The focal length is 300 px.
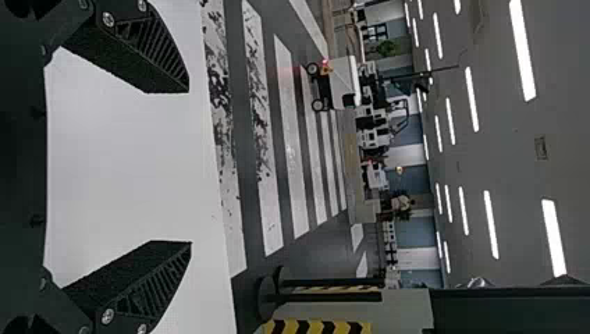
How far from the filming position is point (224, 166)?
6.716ft

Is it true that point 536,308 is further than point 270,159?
No

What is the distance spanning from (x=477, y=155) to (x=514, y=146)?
1.978 m

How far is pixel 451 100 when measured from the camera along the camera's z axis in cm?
777.1

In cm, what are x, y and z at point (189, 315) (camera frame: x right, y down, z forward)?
(-17.5, 23.9, 47.9)

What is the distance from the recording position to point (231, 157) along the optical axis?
214.3 cm

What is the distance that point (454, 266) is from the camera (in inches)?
394.13

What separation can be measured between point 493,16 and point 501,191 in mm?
2701

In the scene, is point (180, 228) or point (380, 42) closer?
point (180, 228)

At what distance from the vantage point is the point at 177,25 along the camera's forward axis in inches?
21.14

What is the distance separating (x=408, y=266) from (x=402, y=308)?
40.742 feet

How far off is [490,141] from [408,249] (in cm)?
960.3

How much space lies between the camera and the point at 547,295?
123.1cm

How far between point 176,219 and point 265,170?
7.173 ft

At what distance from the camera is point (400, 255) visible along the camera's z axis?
1375.2 centimetres

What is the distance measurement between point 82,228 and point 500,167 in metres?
5.701

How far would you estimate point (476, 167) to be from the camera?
622.0cm

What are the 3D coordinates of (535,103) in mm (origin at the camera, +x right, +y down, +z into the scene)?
(2680, -707, 3411)

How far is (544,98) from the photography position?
319.1 centimetres

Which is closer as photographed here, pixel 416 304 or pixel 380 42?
pixel 416 304

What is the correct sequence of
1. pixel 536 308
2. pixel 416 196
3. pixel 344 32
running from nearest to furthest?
pixel 536 308, pixel 344 32, pixel 416 196

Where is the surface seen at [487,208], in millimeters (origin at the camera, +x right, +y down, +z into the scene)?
(3546, 801, 5664)

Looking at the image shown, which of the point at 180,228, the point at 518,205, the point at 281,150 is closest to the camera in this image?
the point at 180,228
